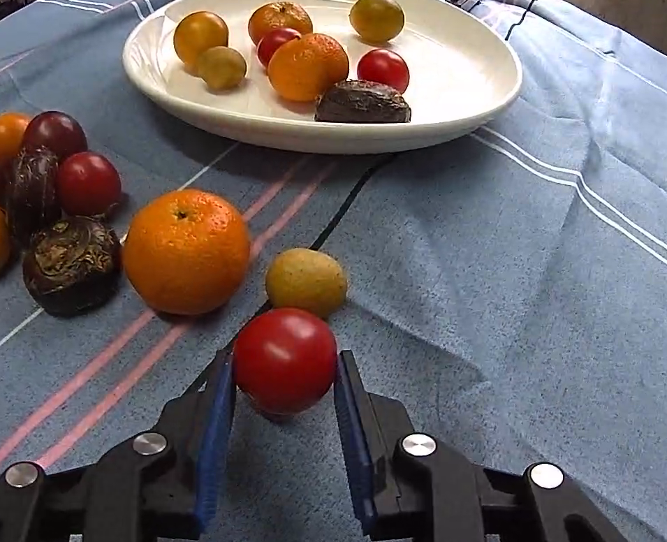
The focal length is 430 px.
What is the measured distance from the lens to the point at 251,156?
8.16 inches

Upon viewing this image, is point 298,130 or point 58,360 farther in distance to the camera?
point 298,130

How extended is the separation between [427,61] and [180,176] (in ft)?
0.629

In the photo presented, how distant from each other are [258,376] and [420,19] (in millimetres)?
313

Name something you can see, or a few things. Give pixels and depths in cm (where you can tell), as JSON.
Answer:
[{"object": "red tomato", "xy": [285, 360], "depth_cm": 10.9}, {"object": "white oval plate", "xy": [479, 101]}, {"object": "blue striped cloth", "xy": [597, 339], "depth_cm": 15.8}, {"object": "small yellow-green fruit", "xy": [306, 283], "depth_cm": 14.2}]

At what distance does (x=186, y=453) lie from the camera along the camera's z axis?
77 mm

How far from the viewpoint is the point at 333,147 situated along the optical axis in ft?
0.602

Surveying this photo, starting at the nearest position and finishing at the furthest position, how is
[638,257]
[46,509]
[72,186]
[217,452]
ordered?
[46,509], [217,452], [72,186], [638,257]

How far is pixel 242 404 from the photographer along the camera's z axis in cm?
13.3

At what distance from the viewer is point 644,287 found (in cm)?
17.8

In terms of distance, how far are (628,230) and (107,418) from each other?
266mm

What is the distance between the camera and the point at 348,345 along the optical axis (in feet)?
0.492

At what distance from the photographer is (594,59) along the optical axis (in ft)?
1.182

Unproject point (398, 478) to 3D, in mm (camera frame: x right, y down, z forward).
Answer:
(14, 41, 77)

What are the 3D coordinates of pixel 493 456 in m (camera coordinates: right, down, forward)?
(0.050, 0.057, 0.118)

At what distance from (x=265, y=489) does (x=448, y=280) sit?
10.0 cm

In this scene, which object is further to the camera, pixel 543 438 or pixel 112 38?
pixel 112 38

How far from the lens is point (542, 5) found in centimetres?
43.6
